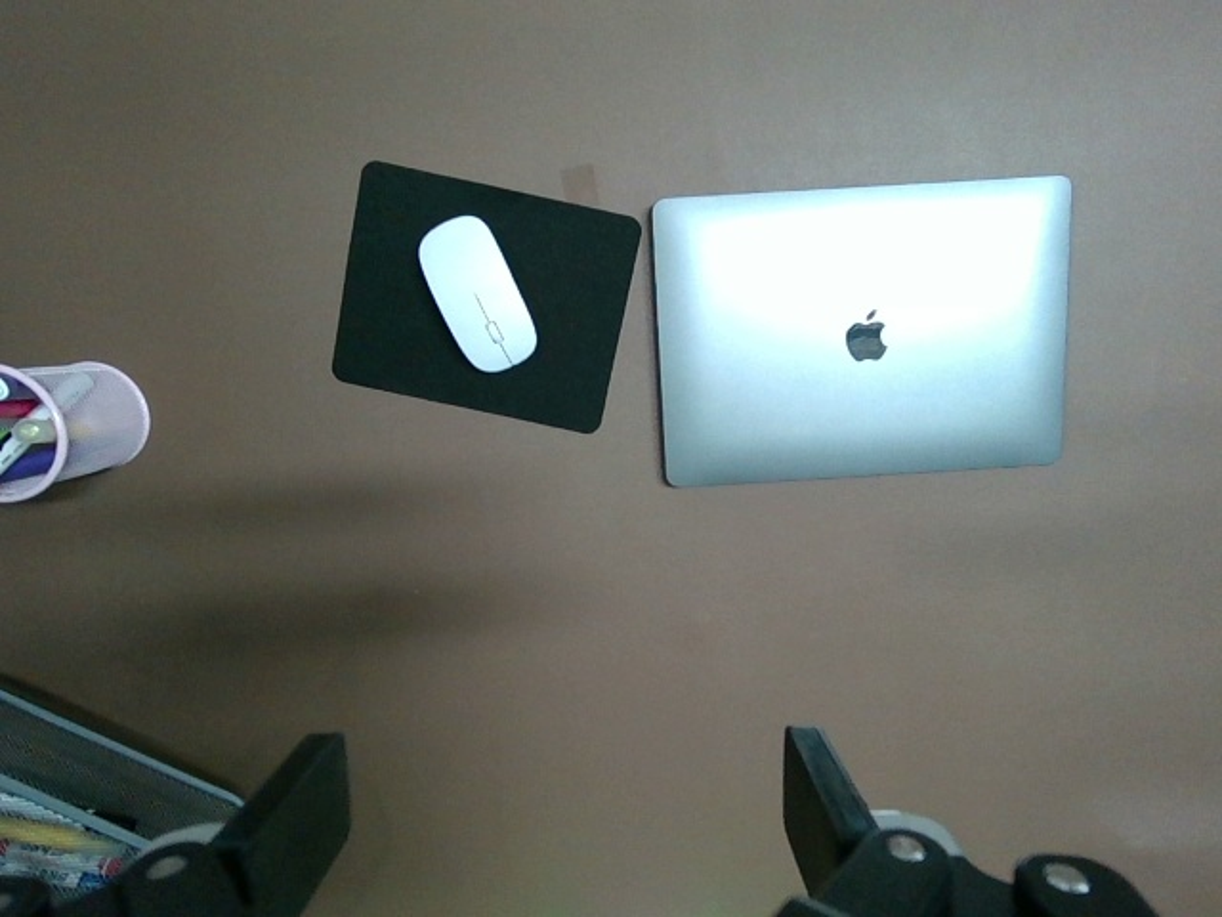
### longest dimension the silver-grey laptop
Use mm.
End to end, the silver-grey laptop spans about 302 mm.

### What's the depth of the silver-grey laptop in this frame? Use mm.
The silver-grey laptop appears at a camera distance of 544 mm.

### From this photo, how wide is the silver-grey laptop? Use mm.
The estimated width of the silver-grey laptop is 207 mm.

